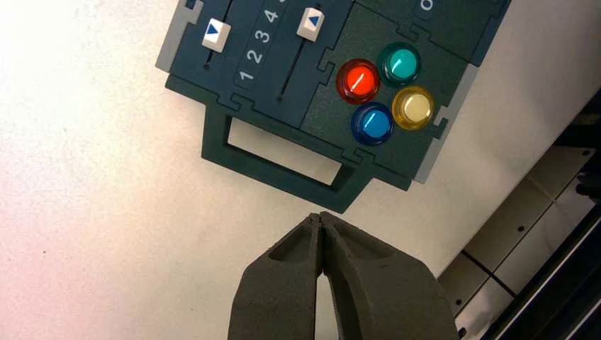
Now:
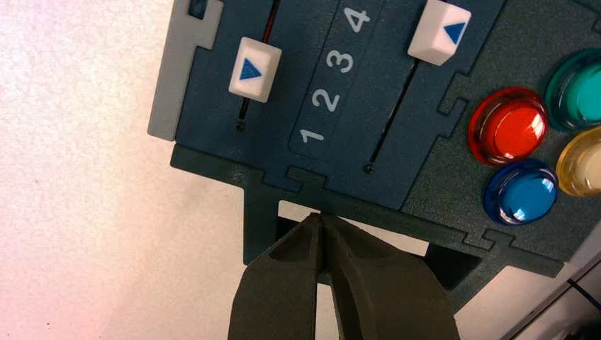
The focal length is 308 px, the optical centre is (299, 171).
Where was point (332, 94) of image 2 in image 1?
[258, 53]
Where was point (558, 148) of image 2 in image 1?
[390, 97]
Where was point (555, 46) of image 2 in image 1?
[380, 39]
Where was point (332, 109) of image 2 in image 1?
[257, 62]
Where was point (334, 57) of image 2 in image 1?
[259, 34]
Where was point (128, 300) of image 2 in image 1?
[112, 235]
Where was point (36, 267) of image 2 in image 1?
[46, 199]
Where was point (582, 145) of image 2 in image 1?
[403, 95]
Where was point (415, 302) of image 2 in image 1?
on the gripper
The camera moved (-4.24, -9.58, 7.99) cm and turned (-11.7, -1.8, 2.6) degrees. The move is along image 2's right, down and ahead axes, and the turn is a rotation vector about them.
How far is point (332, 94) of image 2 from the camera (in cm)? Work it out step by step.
In image 1: (258, 53)
Lens distortion: small
With the camera's turn undone = (258, 53) rotated by (11.7, 1.8, -2.6) degrees = (257, -24)
Disparity in y = -24 - 94 = -118 px
Pixels from centre = -24 - 171 = -195 px
Depth = (focal length · move down - pixels from centre · move ahead) / disparity = (308 · (-9.58) - (-195) · 7.99) / (-118) = (-2950.64 - (-1558.05)) / (-118) = -1392.59 / (-118) = 11.8 cm
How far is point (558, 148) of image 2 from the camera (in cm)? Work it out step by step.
In image 1: (390, 97)
Lens distortion: small
With the camera's turn undone = (390, 97) rotated by (11.7, 1.8, -2.6) degrees = (403, 20)
Disparity in x = 403 - 558 = -155 px
Pixels from centre = 403 - 299 = 104 px
Depth = (focal length · move right - pixels from centre · move ahead) / disparity = (308 · (-4.24) - 104 · 7.99) / (-155) = (-1305.92 - 830.96) / (-155) = -2136.88 / (-155) = 13.8 cm
